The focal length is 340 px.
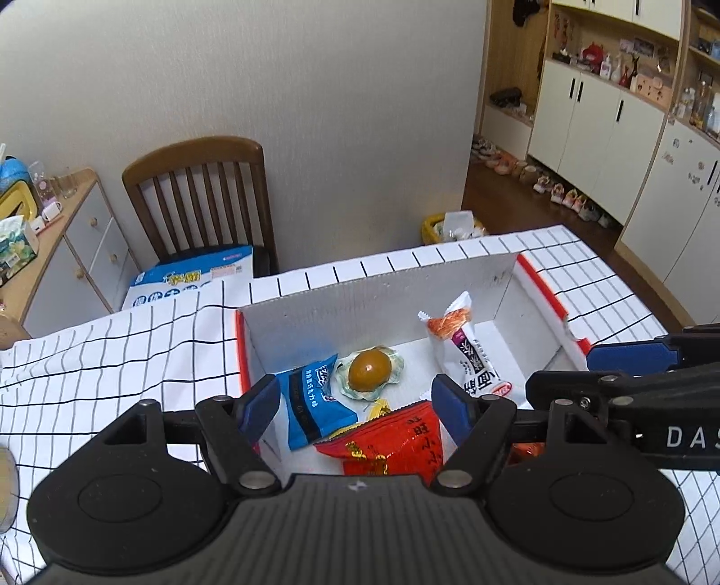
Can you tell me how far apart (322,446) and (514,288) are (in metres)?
0.244

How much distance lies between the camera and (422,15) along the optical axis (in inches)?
28.36

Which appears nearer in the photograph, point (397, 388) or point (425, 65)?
point (397, 388)

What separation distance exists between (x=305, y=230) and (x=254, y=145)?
42.7cm

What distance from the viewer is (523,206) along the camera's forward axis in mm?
1975

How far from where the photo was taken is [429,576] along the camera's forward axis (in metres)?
0.036

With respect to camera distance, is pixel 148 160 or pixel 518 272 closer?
pixel 518 272

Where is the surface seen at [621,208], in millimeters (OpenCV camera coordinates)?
(1614, -562, 1520)

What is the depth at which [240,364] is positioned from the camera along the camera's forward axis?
0.230m

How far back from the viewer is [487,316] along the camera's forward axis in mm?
373

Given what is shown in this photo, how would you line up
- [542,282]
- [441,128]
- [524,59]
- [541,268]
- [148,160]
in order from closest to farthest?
[542,282], [541,268], [148,160], [441,128], [524,59]

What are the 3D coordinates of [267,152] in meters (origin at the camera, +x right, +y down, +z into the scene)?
(-0.265, -0.442, 0.915)

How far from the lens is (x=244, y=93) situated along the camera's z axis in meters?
0.761

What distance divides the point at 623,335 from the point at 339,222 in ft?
3.239

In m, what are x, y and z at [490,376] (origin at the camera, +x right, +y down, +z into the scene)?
(0.103, 0.059, 0.240)

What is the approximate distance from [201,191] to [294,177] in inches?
11.60

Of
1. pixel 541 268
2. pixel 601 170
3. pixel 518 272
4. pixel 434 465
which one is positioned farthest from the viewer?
pixel 601 170

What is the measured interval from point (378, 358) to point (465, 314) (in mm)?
94

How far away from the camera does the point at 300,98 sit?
2.715ft

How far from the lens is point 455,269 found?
0.305 metres

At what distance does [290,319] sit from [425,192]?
3.492 ft

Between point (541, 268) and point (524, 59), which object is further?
point (524, 59)

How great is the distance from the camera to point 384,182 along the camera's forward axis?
1124 mm
